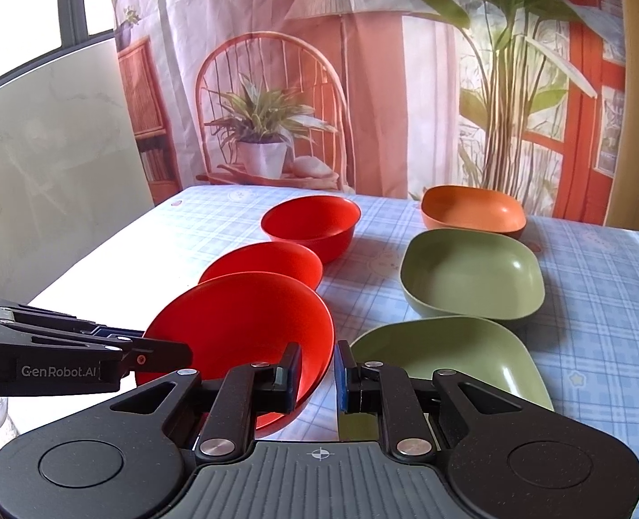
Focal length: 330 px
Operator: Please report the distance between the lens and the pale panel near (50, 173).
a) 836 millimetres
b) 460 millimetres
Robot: a) 836 millimetres
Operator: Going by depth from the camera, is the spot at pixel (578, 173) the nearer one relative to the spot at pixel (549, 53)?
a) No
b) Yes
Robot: a) No
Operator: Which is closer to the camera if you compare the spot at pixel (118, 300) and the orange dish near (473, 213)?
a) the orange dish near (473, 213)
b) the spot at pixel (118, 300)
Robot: b) the spot at pixel (118, 300)
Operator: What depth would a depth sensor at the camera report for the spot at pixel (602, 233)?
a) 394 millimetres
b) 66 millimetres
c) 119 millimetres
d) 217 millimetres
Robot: a) 394 millimetres
